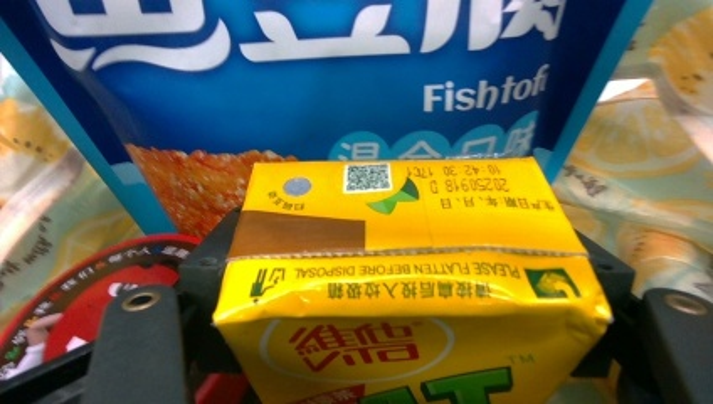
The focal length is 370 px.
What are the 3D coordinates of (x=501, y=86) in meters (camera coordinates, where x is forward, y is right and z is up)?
(0.085, 0.034, 0.027)

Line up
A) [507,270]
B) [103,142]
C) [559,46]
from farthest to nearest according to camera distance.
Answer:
1. [103,142]
2. [559,46]
3. [507,270]

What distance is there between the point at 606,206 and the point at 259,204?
0.108 m

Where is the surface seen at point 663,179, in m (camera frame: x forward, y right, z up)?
(0.099, 0.084, 0.006)

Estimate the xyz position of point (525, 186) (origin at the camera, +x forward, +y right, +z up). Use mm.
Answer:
(77, 36, 3)

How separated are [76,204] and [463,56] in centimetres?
12.2

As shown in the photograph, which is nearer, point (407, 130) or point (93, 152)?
point (407, 130)

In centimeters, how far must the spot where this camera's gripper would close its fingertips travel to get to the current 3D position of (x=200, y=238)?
6.1

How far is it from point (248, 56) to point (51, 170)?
73mm

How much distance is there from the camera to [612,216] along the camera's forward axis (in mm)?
115

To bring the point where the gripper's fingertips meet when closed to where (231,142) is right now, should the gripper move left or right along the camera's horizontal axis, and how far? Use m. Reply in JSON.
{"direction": "left", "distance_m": 0.040}

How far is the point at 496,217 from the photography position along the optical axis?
7.1 cm

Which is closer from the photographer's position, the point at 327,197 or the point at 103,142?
the point at 327,197

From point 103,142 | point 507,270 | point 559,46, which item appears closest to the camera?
point 507,270

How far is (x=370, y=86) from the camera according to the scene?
84 millimetres

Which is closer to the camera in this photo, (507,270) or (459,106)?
(507,270)

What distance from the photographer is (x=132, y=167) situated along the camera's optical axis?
0.123 metres

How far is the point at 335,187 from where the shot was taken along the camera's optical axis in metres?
0.078

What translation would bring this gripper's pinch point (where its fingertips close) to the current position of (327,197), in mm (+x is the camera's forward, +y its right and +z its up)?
(-36, -15, 7)

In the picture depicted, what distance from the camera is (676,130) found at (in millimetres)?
91

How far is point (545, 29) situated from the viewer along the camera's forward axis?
0.080m

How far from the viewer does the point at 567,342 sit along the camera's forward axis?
0.207ft

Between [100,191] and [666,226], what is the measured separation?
17.6cm

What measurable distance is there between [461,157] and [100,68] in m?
0.088

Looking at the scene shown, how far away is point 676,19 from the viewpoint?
0.081m

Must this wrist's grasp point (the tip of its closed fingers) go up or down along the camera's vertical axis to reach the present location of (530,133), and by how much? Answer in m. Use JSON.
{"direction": "up", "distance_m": 0.025}

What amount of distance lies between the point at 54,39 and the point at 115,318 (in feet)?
0.214
